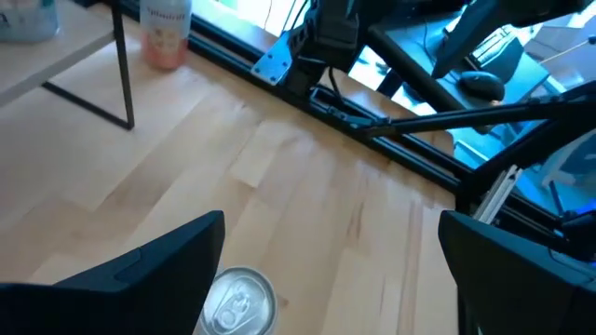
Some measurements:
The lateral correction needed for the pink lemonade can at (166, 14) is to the left.
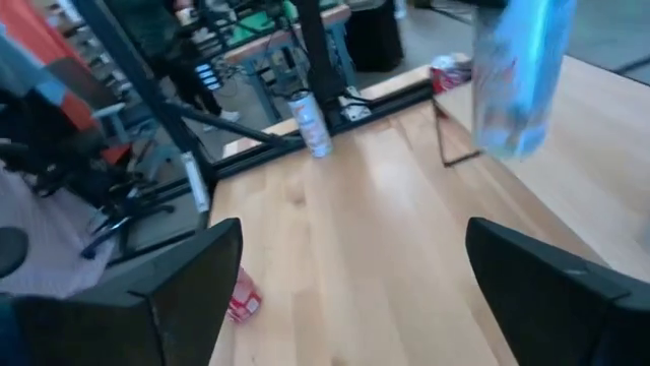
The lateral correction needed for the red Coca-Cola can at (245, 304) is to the left.
